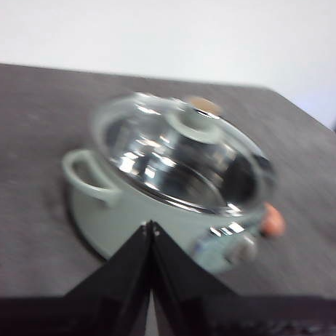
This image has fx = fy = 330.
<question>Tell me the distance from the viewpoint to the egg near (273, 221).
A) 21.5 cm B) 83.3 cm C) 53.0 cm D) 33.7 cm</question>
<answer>C</answer>
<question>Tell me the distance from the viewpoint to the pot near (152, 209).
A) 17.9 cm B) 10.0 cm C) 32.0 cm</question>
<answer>C</answer>
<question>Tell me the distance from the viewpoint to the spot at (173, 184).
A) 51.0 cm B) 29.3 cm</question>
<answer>A</answer>
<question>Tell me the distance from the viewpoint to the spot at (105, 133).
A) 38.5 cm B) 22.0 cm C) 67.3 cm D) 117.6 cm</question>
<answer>A</answer>
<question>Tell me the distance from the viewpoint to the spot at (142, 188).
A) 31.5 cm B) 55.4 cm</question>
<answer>A</answer>
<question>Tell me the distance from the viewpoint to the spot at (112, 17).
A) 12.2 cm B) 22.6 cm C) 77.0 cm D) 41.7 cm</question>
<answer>C</answer>
